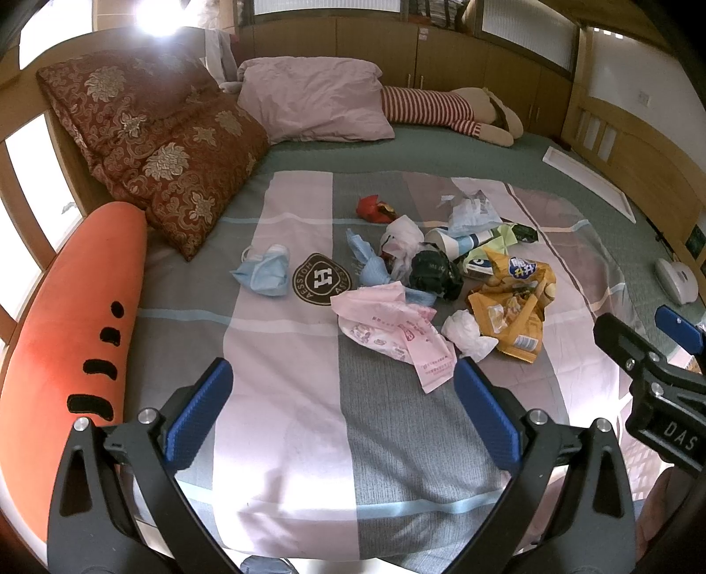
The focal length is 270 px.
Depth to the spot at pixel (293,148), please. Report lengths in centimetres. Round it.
Maybe 67 centimetres.
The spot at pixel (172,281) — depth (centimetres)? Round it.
Roughly 35 centimetres.
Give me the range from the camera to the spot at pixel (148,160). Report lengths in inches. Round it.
12 inches from the camera.
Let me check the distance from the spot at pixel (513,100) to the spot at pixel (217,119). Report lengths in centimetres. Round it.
Roughly 150 centimetres in a straight line.
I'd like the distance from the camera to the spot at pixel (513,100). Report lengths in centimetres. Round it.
It's 101 centimetres away.
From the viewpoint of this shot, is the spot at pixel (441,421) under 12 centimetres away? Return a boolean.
False
